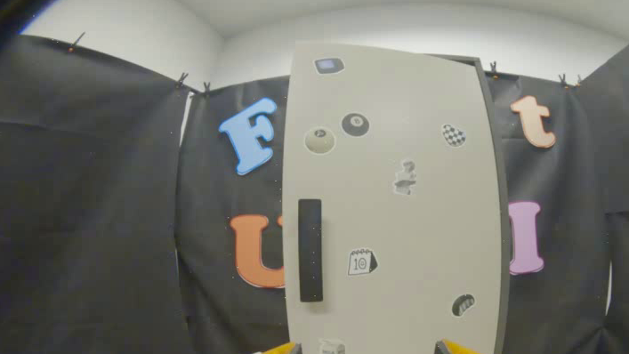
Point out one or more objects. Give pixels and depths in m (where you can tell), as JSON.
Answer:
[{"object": "shoe cabinet", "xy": [396, 239], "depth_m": 0.371}, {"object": "black vertical handle", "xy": [310, 251], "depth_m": 0.339}, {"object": "black cloth wall", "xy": [68, 249]}]

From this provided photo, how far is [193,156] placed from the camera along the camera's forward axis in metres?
1.243

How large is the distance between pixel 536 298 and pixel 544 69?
1.286 m

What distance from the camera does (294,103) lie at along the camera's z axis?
16.03 inches

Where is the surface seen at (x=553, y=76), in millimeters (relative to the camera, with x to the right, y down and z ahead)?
(1135, -697, 1033)

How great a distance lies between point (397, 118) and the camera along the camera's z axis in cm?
42.4

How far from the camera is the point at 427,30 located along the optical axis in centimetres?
153.9

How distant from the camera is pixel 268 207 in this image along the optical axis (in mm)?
1098

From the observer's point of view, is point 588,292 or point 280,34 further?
point 280,34

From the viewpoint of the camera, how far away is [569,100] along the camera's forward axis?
92.7 cm

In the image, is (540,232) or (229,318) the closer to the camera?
(540,232)

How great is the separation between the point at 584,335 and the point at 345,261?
3.888 feet

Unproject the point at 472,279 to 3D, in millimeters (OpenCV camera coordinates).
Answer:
(241, 172, 370)

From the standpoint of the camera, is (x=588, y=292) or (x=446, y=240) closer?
(x=446, y=240)

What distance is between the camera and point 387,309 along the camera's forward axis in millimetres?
341

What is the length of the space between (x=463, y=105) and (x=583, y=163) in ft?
2.982

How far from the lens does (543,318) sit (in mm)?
712

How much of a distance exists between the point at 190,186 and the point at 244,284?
52.5cm
